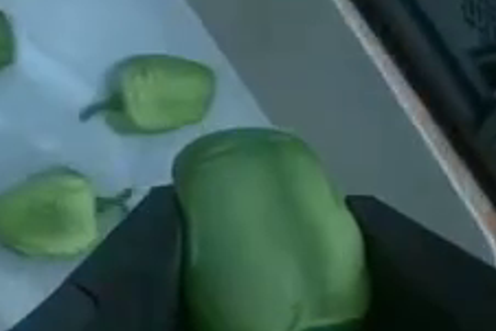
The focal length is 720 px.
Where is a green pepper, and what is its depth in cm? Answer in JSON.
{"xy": [264, 248], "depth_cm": 9.3}
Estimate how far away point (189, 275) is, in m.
0.093
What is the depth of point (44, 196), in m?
0.228
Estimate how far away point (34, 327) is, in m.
0.066
